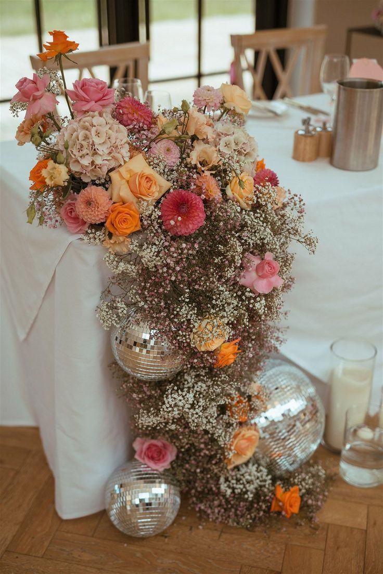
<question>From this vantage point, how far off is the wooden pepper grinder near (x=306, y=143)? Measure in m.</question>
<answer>Its depth is about 2.316 m.</answer>
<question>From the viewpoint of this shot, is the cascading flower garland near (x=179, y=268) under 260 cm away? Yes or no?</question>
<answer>Yes.</answer>
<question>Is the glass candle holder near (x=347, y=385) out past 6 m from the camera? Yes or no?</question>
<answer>No.</answer>
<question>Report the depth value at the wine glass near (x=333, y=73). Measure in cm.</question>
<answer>I'd say 252.0 cm.</answer>
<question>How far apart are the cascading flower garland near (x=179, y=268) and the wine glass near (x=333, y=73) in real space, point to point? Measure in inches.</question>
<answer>approx 35.5 in</answer>
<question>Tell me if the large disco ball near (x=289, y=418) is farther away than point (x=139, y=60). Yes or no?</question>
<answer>No.</answer>
